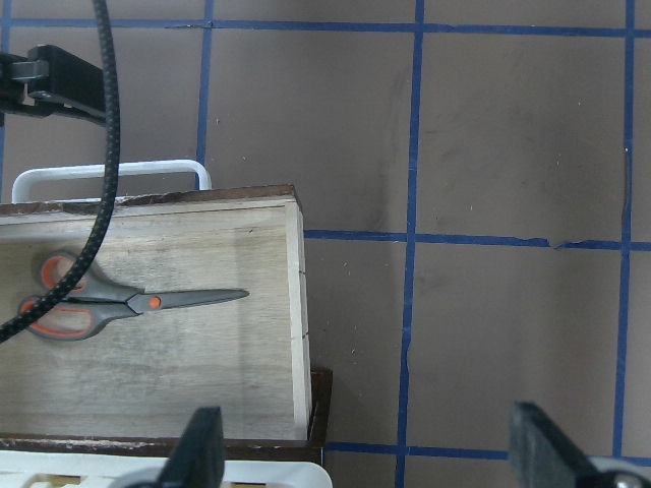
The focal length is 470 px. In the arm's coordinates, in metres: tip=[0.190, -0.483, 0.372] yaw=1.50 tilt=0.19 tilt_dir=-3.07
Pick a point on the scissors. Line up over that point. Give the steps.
Scissors: pixel (98, 300)
Going straight down, the gripper lands at: (351, 323)
Gap right in the image ≈ -0.224 m
Gap up in the image ≈ 0.034 m
Image right, in the arm's axes = (cos(yaw), sin(yaw)) = (cos(1.50), sin(1.50)) = (0.071, 0.997)
Image up, in the arm's axes = (-sin(yaw), cos(yaw)) = (-0.997, 0.071)
Move = gap right * image right + gap up * image up = -0.224 * (0.071, 0.997) + 0.034 * (-0.997, 0.071) = (-0.050, -0.221) m
Goal = tip + move = (0.190, -0.483) + (-0.050, -0.221) = (0.140, -0.704) m
Length of the move = sqrt((-0.050)^2 + (-0.221)^2) = 0.227 m
Lined up already (within 0.02 m)? 0.227 >= 0.02, so no
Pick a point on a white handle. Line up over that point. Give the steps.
White handle: pixel (27, 178)
Going straight down, the gripper lands at: (351, 323)
Gap right in the image ≈ -0.272 m
Gap up in the image ≈ 0.139 m
Image right, in the arm's axes = (cos(yaw), sin(yaw)) = (cos(1.50), sin(1.50)) = (0.071, 0.997)
Image up, in the arm's axes = (-sin(yaw), cos(yaw)) = (-0.997, 0.071)
Move = gap right * image right + gap up * image up = -0.272 * (0.071, 0.997) + 0.139 * (-0.997, 0.071) = (-0.158, -0.261) m
Goal = tip + move = (0.190, -0.483) + (-0.158, -0.261) = (0.032, -0.744) m
Length of the move = sqrt((-0.158)^2 + (-0.261)^2) = 0.305 m
Lined up already (within 0.02 m)? 0.305 >= 0.02, so no
